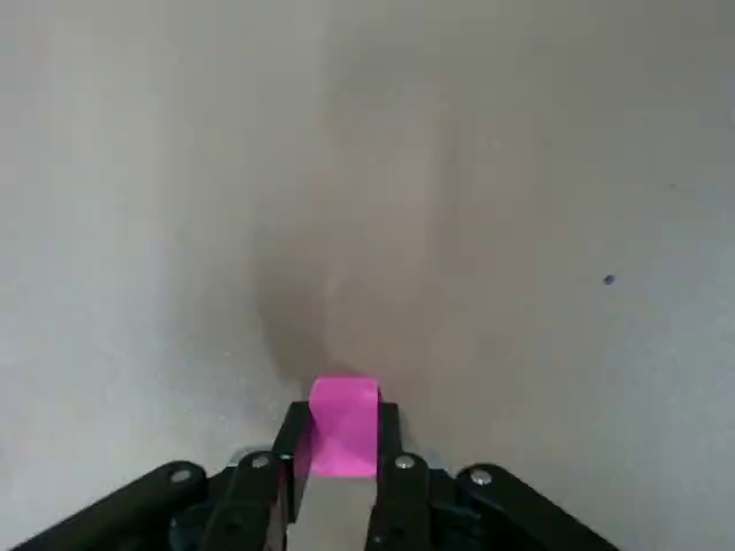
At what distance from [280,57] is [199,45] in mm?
27

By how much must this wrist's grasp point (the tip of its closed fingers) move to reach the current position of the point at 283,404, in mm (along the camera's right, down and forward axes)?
(-23, -6, 7)

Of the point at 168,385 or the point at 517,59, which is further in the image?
the point at 168,385

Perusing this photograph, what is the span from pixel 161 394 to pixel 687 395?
19.1 cm

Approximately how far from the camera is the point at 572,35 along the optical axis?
13.8 centimetres

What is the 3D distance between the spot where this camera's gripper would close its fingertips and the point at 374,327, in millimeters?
36

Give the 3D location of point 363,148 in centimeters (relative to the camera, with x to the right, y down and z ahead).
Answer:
(-0.2, -4.4, 14.7)

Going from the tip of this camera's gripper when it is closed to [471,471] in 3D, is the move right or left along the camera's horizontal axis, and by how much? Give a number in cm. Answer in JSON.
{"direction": "right", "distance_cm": 3.2}

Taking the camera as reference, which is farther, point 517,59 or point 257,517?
point 517,59

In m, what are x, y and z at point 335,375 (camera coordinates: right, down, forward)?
(-0.012, 0.034, 0.160)

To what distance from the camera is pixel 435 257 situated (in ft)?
0.498

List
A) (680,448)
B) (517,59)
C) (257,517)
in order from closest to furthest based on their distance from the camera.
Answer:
(257,517) → (517,59) → (680,448)

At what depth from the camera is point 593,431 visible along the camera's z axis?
0.161 m

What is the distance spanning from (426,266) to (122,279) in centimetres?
10.7

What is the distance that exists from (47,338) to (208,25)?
124mm

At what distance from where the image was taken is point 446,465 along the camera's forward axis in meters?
0.165

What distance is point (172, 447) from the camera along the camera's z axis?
168 millimetres

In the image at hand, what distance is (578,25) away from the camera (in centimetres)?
13.8

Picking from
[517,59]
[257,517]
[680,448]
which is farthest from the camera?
[680,448]

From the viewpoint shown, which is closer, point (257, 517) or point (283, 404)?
point (257, 517)

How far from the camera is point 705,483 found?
163 millimetres

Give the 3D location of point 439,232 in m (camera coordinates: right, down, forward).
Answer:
(0.023, -0.017, 0.150)

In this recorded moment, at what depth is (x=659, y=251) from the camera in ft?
0.488

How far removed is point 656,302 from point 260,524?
0.143 m

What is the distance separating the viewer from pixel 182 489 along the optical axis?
0.326 ft

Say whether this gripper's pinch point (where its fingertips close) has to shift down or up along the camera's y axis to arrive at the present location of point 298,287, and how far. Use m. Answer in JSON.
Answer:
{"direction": "up", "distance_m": 0.049}

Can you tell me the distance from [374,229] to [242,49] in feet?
0.235
